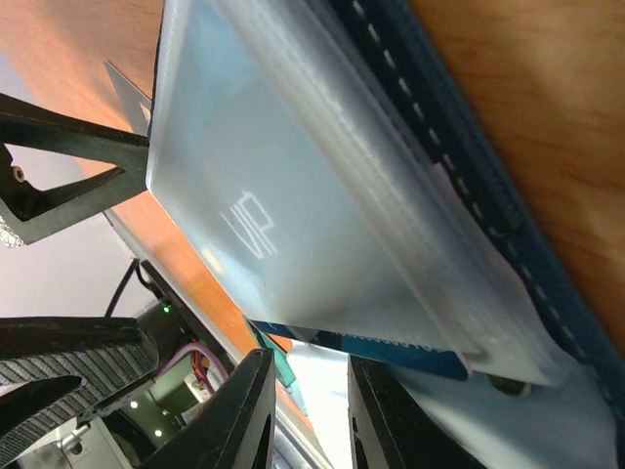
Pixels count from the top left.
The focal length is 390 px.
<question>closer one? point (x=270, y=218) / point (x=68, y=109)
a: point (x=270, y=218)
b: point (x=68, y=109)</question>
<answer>a</answer>
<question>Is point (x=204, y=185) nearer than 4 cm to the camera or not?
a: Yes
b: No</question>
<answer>b</answer>
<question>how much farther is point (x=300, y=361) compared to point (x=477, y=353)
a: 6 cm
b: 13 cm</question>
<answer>a</answer>
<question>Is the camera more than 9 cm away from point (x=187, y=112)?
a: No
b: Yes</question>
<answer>a</answer>
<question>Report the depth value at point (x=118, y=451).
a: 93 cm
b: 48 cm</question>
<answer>a</answer>
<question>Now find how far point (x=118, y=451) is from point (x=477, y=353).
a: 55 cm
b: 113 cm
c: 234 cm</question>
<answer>b</answer>
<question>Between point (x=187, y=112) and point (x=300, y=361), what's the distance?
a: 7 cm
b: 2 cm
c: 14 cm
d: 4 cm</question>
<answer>a</answer>
